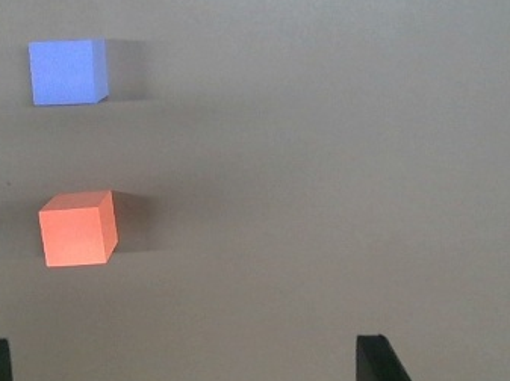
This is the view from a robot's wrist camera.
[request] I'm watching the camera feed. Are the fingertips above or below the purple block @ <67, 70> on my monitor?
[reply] The fingertips appear below the purple block @ <67, 70> in the image.
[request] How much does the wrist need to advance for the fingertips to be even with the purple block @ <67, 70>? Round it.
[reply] 16 inches forward.
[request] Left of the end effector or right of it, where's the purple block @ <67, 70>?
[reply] Going by the photo, left.
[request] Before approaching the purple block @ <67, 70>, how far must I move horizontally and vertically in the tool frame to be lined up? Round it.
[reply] It's 5 inches left and 3 inches up in the gripper's frame.
